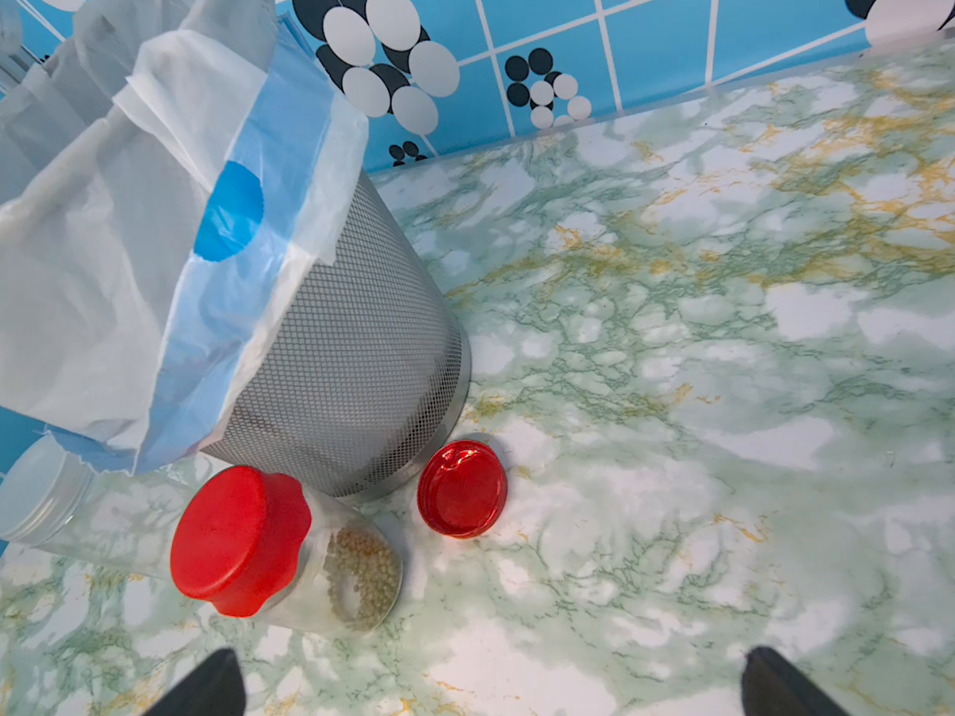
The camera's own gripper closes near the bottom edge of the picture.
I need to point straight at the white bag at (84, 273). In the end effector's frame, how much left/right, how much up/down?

To center the white bag at (84, 273) on the tool axis, the gripper moves 14.7 cm left and 3.8 cm up.

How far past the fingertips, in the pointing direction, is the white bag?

Measured along the approach axis, the fingertips are short of the white bag by 12.2 cm.

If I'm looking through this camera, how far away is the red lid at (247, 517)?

The red lid at (247, 517) appears at a camera distance of 26.1 cm.

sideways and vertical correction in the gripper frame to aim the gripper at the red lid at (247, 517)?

To line the gripper up with the red lid at (247, 517) in its own frame, it should move 11.9 cm left and 8.5 cm down.

